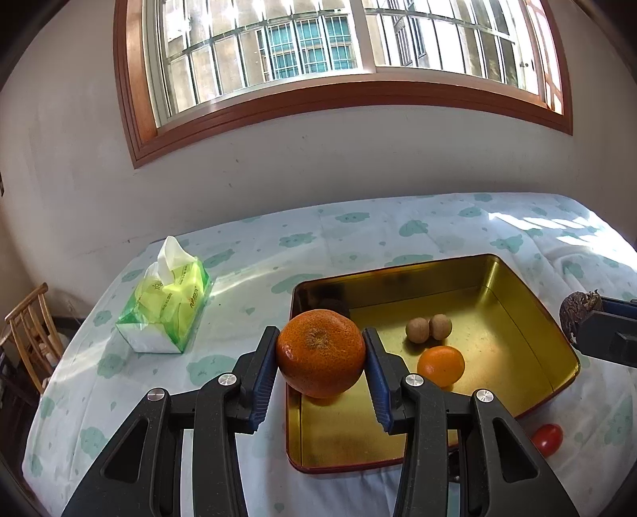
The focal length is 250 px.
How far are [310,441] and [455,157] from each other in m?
0.707

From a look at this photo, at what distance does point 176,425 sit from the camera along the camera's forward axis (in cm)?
6.1

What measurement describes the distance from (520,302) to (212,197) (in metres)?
0.745

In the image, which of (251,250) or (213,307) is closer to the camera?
(213,307)

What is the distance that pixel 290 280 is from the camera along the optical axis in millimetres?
334

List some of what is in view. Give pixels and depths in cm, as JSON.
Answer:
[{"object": "crinkly green tissue pack", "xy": [165, 314], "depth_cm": 23.5}, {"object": "counter", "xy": [358, 235], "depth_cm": 40.9}, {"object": "large mandarin", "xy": [321, 353], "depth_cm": 9.4}, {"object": "tin tray", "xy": [530, 292], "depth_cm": 17.4}]

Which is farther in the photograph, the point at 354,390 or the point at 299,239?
the point at 299,239

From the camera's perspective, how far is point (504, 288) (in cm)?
21.9

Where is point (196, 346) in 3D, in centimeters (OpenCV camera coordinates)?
(-14.6, 9.1, 25.4)

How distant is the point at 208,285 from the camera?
33.9 centimetres

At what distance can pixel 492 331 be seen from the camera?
20.5 centimetres

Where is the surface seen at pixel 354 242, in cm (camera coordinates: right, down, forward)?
(5.6, -4.3, 39.0)

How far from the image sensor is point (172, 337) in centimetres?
23.4

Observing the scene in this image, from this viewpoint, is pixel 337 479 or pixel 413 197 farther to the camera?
pixel 413 197

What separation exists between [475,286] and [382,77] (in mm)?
601

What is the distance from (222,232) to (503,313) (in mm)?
527

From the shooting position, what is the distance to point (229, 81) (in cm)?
62.7

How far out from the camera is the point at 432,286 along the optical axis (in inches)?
10.18
